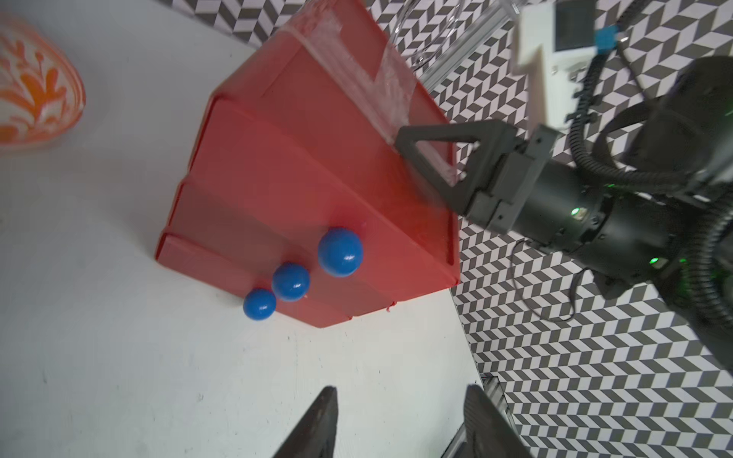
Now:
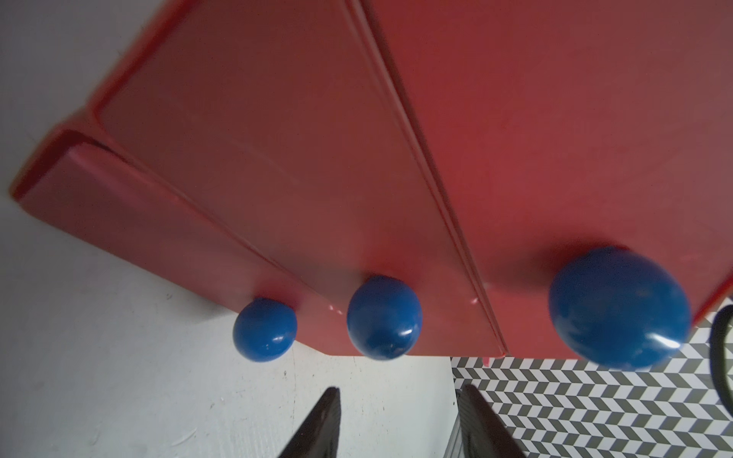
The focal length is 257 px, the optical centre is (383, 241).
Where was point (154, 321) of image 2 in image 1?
[211, 306]
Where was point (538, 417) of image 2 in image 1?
[573, 391]
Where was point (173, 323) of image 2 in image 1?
[220, 307]
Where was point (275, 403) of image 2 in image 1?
[283, 354]
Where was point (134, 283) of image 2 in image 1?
[201, 289]
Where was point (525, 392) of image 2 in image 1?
[555, 367]
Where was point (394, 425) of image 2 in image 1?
[396, 388]
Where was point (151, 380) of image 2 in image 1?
[212, 332]
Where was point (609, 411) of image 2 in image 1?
[642, 375]
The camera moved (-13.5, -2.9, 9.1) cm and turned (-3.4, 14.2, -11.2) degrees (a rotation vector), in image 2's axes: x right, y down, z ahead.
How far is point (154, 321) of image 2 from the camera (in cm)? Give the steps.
Same point in image 1: (211, 306)
Lens distortion: small
Corrected for the turn = (211, 306) rotated by (3.4, -14.2, 11.2) degrees = (90, 254)
Parallax in y = 254 - 321 = -67 px
Pixels from centre = 254 - 241 = 13 px
Depth = (focal length * move down - pixels from centre * move ahead) / parallax = (257 * (-2.9) - 13 * 9.1) / (-67) = (-745.3 - 118.3) / (-67) = -863.6 / (-67) = 12.9 cm
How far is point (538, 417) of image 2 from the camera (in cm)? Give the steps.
Same point in image 1: (573, 391)
Lens distortion: small, but non-square pixels can throw off triangulation
Depth by eye ~ 54.6 cm
